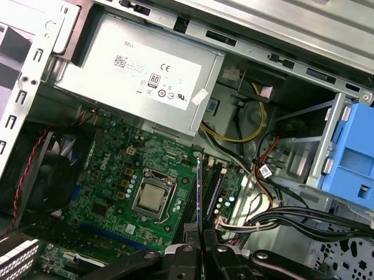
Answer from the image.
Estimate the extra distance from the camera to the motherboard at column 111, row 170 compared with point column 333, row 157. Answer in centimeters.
Roughly 13.7 cm.
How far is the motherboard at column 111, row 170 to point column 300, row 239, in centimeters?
Roughly 30.5 cm.
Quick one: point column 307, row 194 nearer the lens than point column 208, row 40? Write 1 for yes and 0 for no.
0
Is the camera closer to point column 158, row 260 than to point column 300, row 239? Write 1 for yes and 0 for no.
1
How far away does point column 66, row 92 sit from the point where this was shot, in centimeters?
Roughly 22.0 cm.
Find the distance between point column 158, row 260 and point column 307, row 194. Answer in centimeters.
Roughly 25.9 cm.
